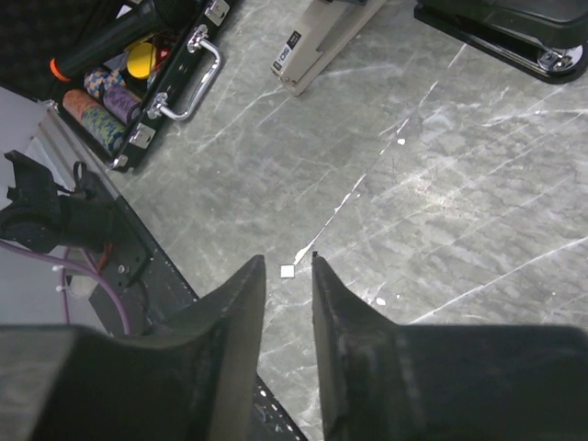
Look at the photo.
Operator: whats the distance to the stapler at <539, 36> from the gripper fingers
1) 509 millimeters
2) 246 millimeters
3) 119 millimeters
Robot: 2) 246 millimeters
